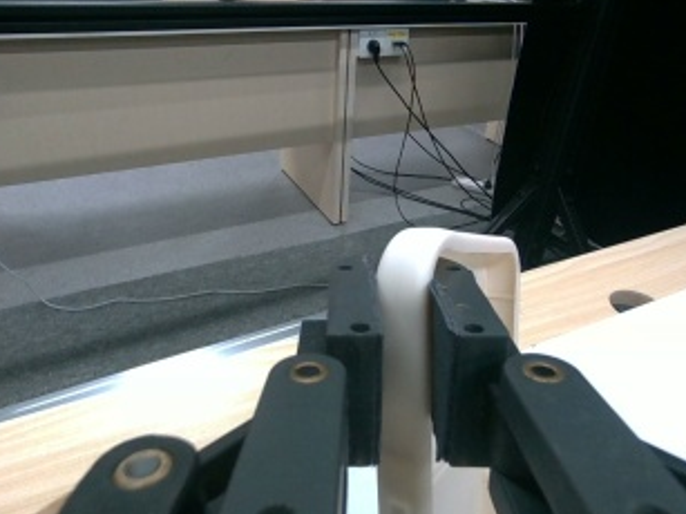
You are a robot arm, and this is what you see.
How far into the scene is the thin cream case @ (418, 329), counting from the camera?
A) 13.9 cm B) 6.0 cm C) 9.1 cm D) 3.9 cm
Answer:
C)
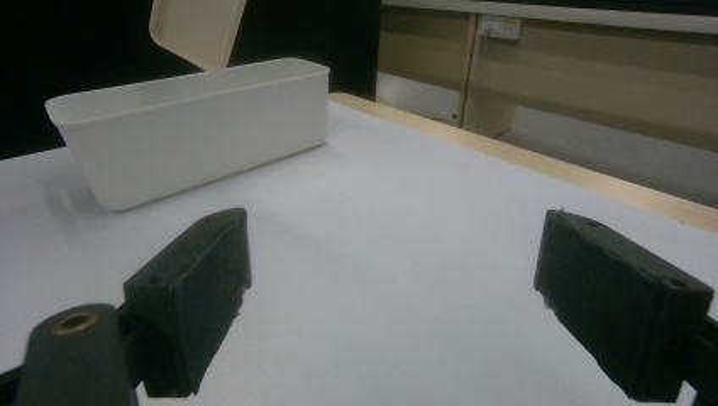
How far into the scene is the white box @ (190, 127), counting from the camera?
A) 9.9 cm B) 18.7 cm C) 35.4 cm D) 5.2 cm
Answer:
C)
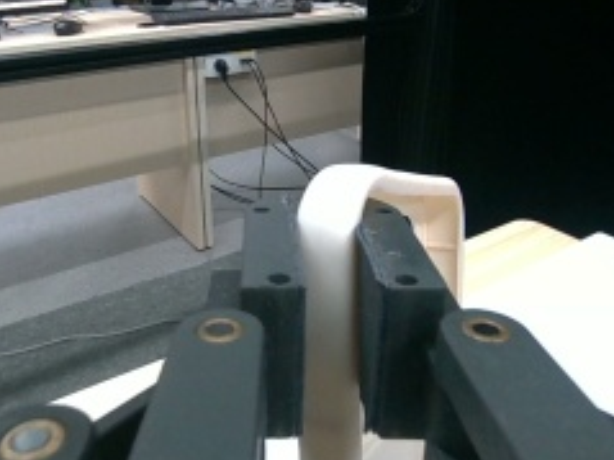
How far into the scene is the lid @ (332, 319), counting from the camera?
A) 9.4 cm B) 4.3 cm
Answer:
A)
